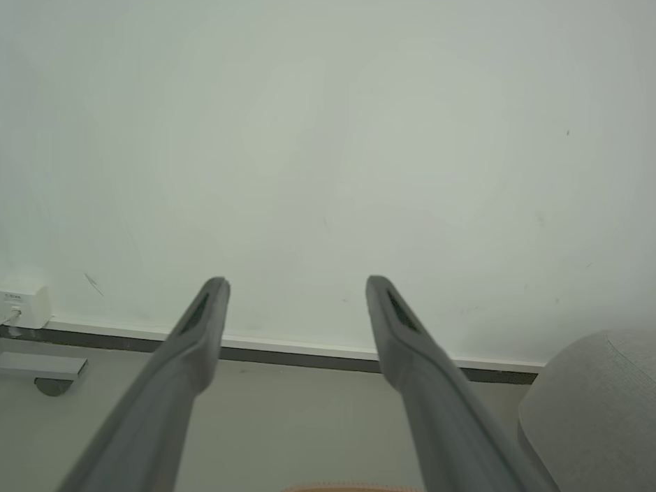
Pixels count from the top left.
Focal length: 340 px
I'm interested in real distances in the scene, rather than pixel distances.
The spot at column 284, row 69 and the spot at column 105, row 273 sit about 0.540 m from each other.
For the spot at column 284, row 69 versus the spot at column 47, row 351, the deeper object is the spot at column 47, row 351.
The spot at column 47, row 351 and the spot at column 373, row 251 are 0.755 m apart.
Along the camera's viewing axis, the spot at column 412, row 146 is 0.639 m out.
